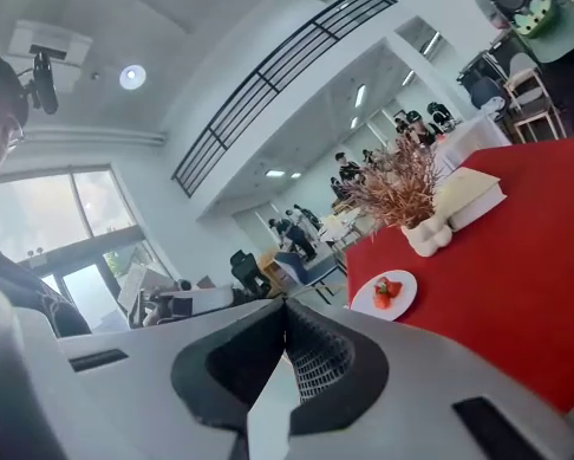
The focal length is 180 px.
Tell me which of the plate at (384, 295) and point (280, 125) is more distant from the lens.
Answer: Point (280, 125)
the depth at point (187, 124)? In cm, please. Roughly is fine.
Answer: 326 centimeters
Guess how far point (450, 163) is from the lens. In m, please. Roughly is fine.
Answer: 0.95 meters
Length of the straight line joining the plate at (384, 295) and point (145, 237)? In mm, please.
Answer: 3844 millimeters
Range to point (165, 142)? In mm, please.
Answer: 3525 millimeters
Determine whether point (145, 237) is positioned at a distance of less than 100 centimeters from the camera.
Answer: No
